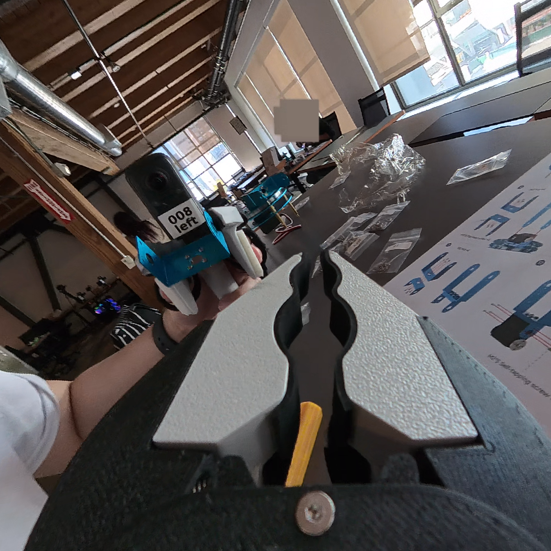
1. Along the viewing direction, how far away is the blue round assembly at (268, 196)? Use millimetres.
616
2. From this vantage point, how far off is the bracket at (187, 260)? Use millimetres.
215
3. Say the depth of the point at (526, 400). Use millimetres.
130
4. Say which is more distant from the camera: the point at (391, 203) or the point at (312, 1).
point at (312, 1)
5. Quick one: depth of the point at (467, 420)? Use millimetres.
62
